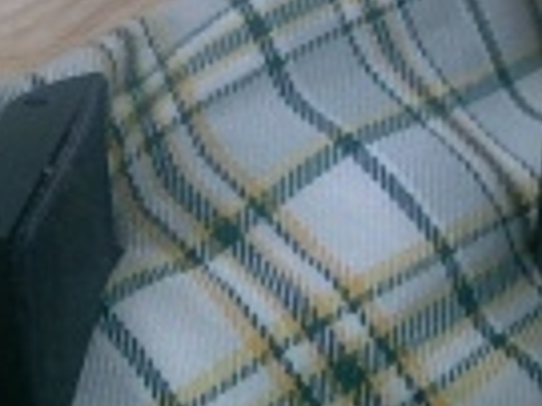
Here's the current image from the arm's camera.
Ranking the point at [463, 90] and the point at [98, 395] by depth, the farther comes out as the point at [463, 90].
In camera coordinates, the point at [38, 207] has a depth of 7 centimetres.
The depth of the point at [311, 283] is 9 centimetres.
